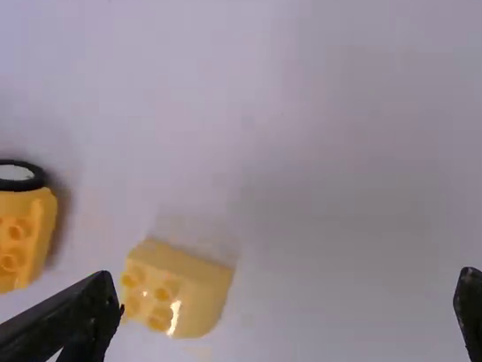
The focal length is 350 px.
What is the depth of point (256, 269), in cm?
16.7
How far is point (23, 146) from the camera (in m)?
0.173
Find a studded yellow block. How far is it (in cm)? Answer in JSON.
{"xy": [173, 290], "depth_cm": 15.2}
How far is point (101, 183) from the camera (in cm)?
17.0
